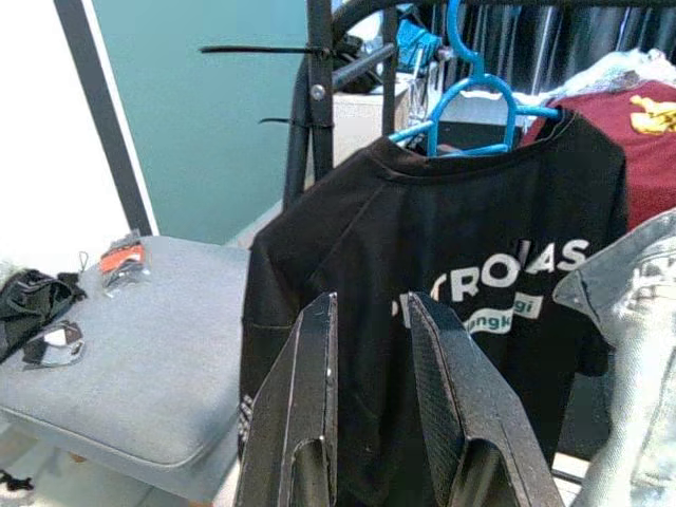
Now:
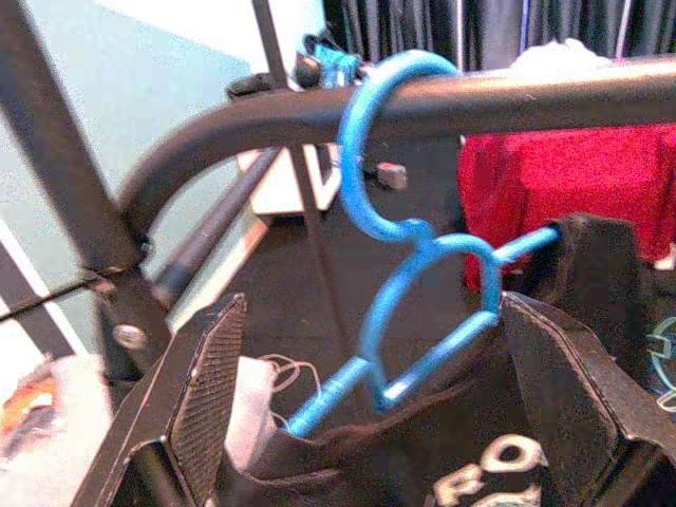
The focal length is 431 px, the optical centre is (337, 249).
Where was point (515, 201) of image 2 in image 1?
hidden
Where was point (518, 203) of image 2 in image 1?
hidden
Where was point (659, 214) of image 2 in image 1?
out of view
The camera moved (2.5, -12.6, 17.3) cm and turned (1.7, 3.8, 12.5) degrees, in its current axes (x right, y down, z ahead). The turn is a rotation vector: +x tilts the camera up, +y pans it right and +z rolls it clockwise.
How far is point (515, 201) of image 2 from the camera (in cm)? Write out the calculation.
Same point in image 1: hidden, so can't triangulate
Estimated depth ≈ 124.2 cm
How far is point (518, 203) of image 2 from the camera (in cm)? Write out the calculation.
Same point in image 1: hidden, so can't triangulate
Estimated depth ≈ 124.0 cm
